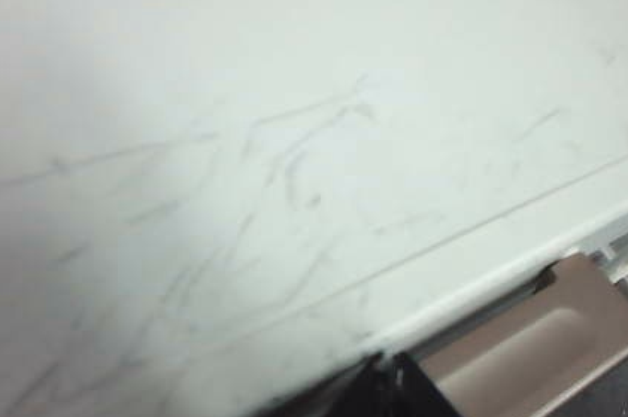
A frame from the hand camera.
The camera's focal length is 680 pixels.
Where does the handle at pixel (545, 353) sit, left or right, with respect to the gripper?

Right, judging by the image.

My camera shows the handle at pixel (545, 353); should I move up or down in this frame to point straight at it?

Should be down.

